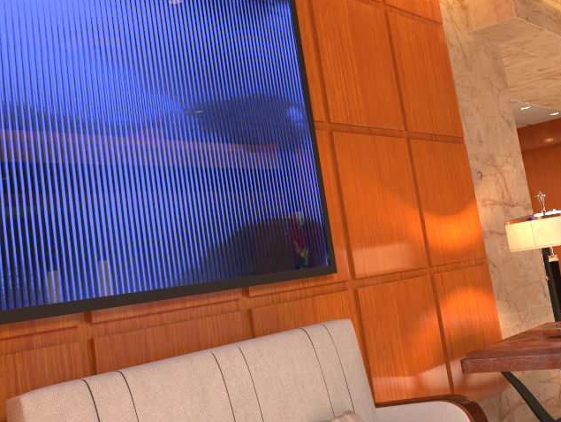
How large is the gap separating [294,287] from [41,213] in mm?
1347

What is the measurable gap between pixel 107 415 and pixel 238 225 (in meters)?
1.09

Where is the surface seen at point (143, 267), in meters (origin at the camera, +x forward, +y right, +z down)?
(2.81, -0.48, 0.20)

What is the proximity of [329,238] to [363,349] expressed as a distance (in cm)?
60

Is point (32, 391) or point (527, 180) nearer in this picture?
point (32, 391)

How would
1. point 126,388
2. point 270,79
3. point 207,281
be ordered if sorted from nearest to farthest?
point 126,388 → point 207,281 → point 270,79

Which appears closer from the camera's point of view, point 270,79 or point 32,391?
point 32,391

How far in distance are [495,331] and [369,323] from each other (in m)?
1.43

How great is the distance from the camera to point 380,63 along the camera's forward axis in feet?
14.7

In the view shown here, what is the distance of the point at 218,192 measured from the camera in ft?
10.4

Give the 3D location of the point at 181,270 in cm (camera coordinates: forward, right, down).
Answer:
(295, -37, 22)

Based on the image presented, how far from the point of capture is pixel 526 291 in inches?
222

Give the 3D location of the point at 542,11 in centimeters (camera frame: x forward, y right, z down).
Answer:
(600, 207, -156)

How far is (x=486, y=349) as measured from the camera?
435cm

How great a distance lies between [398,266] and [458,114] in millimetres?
1433

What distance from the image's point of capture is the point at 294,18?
3.79 metres

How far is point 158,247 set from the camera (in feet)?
9.45

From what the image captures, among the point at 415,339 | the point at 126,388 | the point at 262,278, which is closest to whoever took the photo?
the point at 126,388

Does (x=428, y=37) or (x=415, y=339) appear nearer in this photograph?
(x=415, y=339)

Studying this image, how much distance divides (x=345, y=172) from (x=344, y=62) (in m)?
0.63

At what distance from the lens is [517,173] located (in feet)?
19.4

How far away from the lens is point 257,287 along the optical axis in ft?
11.0

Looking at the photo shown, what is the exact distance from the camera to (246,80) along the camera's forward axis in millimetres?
3428
